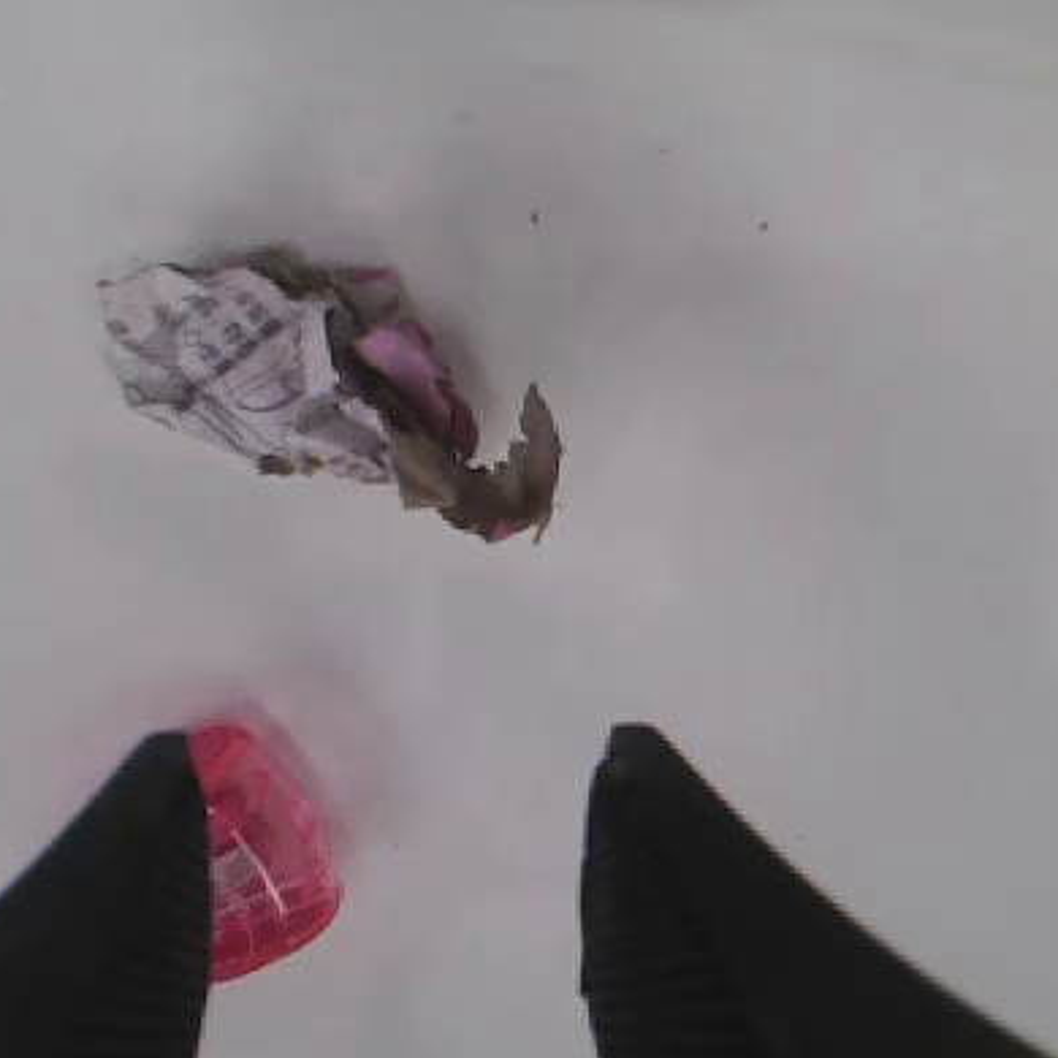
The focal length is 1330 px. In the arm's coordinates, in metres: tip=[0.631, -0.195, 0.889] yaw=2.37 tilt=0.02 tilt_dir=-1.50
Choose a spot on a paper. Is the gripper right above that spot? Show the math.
Paper: pixel (299, 364)
Spot straight below the gripper: (390, 484)
Offset right in the picture ~ -0.013 m
Offset up in the picture ~ 0.009 m
Picture right, in the arm's axes = (cos(yaw), sin(yaw)) = (cos(2.37), sin(2.37)) = (-0.717, 0.697)
Picture up, in the arm's axes = (-sin(yaw), cos(yaw)) = (-0.697, -0.717)
Move = offset right * picture right + offset up * picture up = -0.013 * (-0.717, 0.697) + 0.009 * (-0.697, -0.717) = (0.003, -0.016) m
New position = tip + move = (0.631, -0.195) + (0.003, -0.016) = (0.634, -0.211) m
Length of the move = sqrt(0.003**2 + (-0.016)**2) = 0.016 m
Lined up (within 0.02 m)? 0.016 < 0.02, so yes
